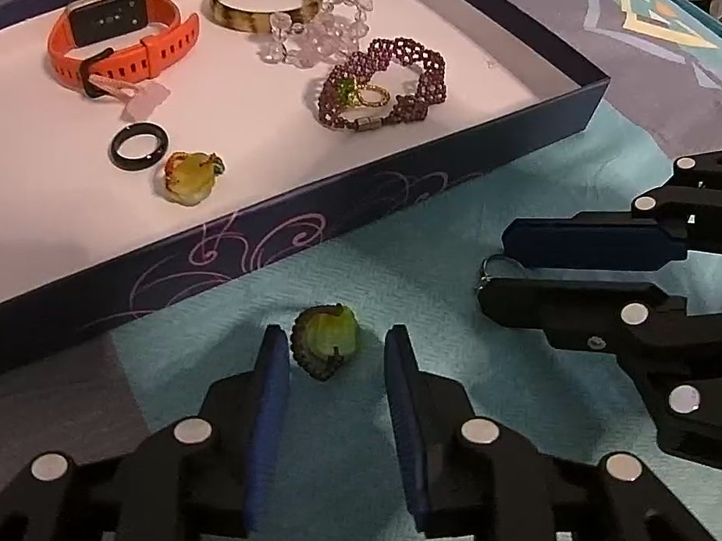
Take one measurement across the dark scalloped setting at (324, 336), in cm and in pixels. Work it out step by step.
Physical span: about 2.0 cm
Edge pixels: (323, 305), (327, 379)
Span in pixels = sqrt((327 - 323)^2 + (379 - 305)^2) = 74 px
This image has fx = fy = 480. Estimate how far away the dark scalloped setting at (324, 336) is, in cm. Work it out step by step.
Distance from the camera = focal length * physical span / span in pixels = 480 * 2.0 / 74 = 13.0 cm
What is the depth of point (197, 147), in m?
0.17
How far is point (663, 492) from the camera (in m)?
0.06
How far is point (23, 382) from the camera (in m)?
0.11
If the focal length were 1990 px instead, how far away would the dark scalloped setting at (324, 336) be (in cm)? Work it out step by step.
Distance from the camera = focal length * physical span / span in pixels = 1990 * 2.0 / 74 = 53.8 cm
